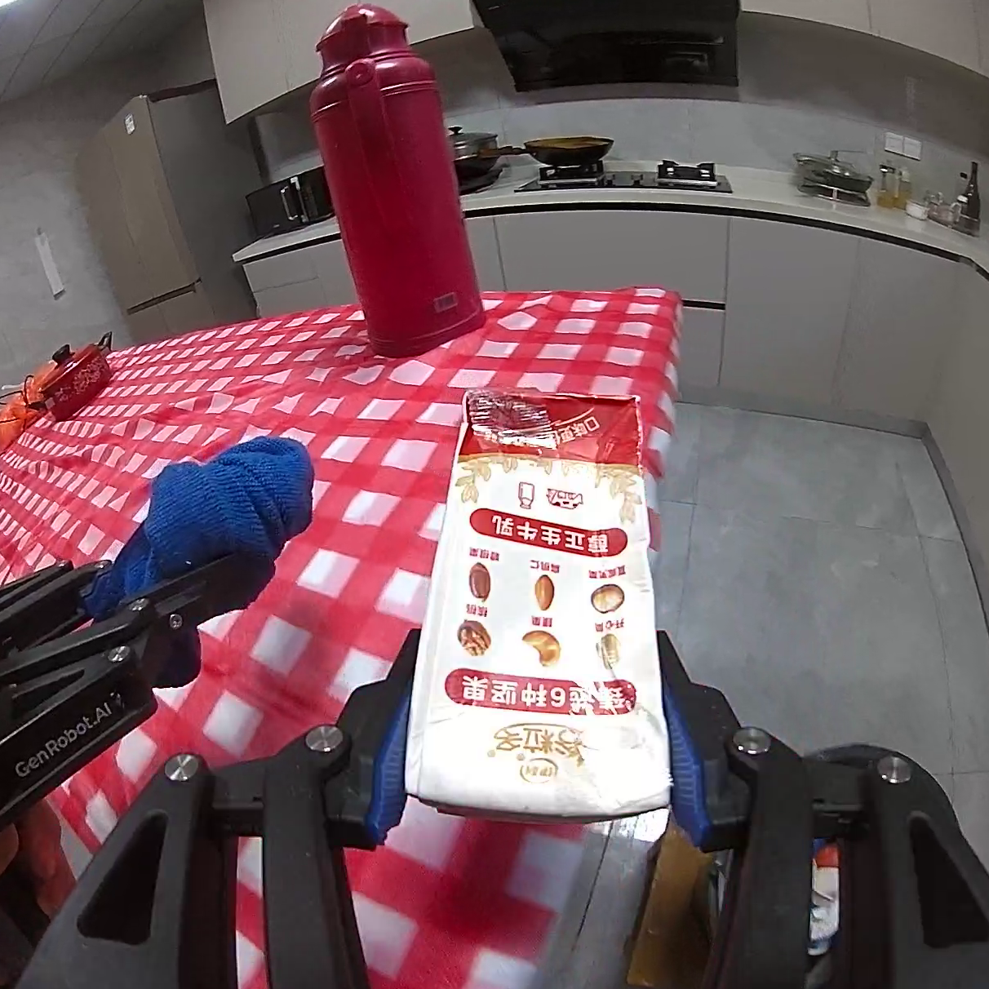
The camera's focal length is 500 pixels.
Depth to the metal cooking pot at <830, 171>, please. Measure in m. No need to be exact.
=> About 1.22 m
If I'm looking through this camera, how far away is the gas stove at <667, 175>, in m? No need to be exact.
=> About 1.40 m
